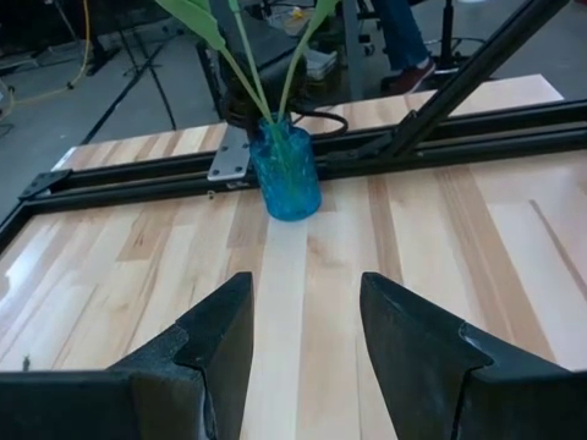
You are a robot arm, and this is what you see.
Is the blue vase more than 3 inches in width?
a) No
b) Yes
a
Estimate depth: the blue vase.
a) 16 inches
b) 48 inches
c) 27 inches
a
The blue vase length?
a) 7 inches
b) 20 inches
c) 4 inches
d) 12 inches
c
